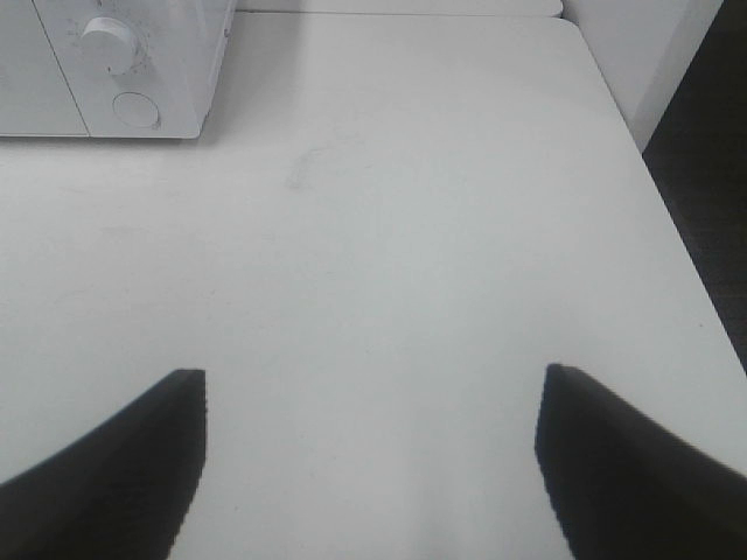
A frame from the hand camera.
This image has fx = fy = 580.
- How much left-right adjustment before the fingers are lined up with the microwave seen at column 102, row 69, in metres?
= left by 0.189
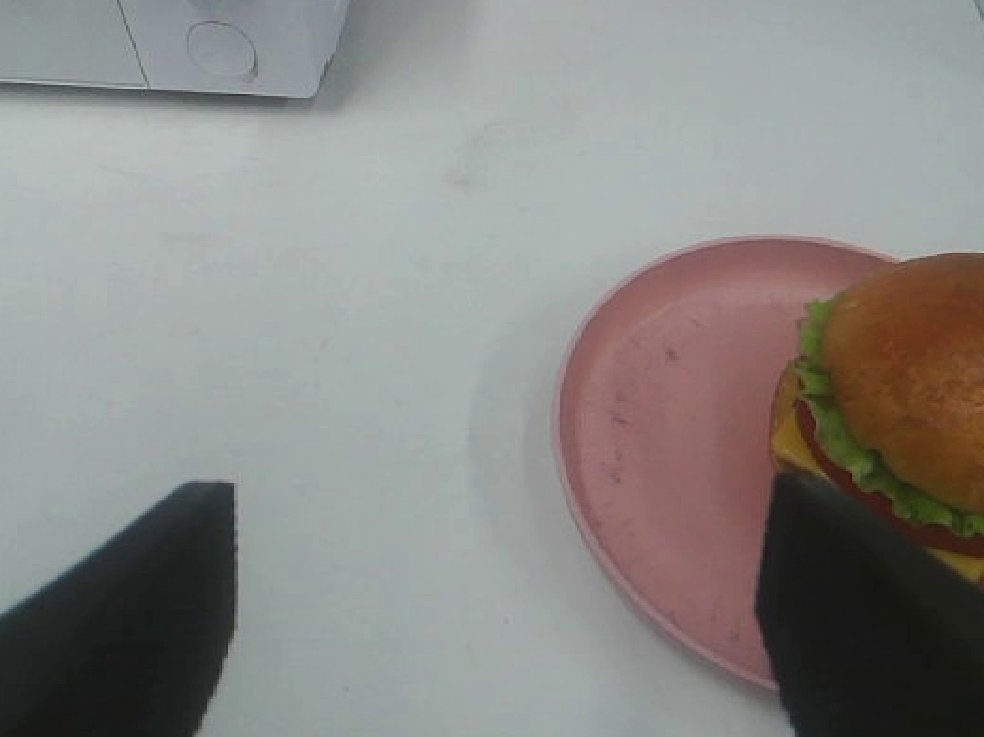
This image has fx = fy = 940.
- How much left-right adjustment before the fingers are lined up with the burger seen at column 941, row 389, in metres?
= right by 0.147
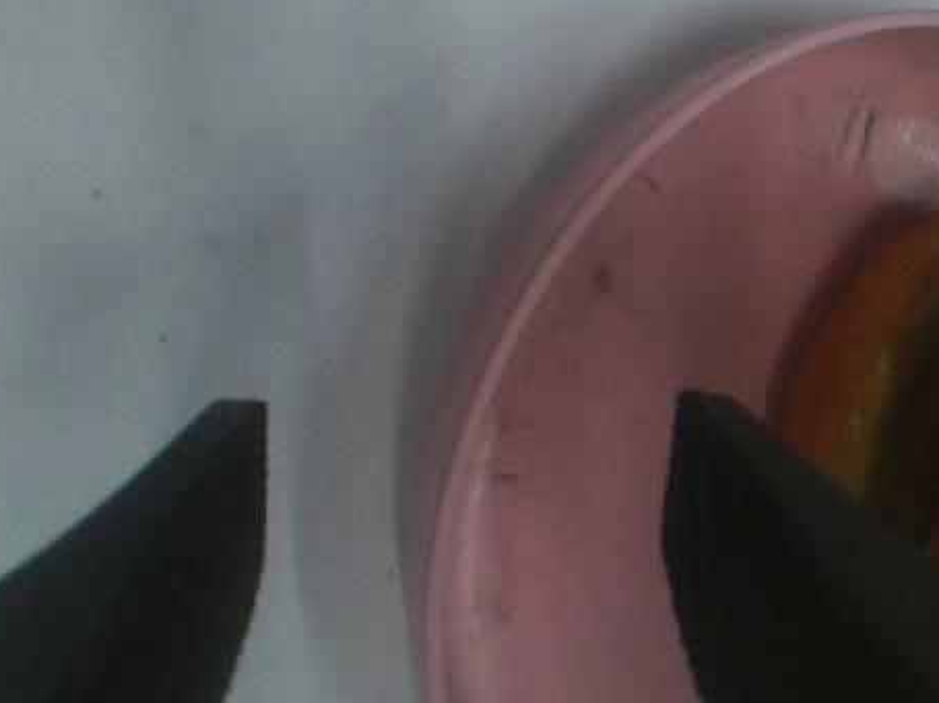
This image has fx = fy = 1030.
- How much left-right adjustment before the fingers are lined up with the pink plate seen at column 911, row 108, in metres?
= right by 0.089
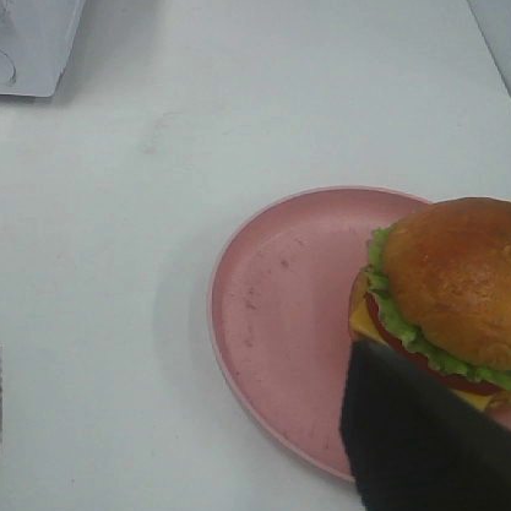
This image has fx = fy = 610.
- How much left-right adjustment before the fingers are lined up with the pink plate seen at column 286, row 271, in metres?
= right by 0.083
